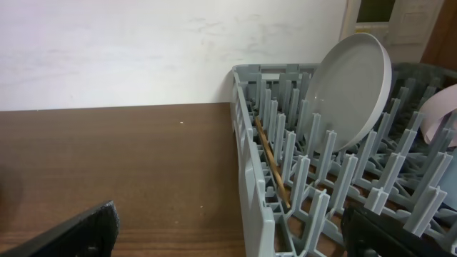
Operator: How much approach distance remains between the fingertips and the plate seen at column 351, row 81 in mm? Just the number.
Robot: 281
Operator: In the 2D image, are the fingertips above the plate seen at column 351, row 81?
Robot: no
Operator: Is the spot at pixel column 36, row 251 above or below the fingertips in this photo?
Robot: below
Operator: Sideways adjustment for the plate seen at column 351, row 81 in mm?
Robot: right: 190
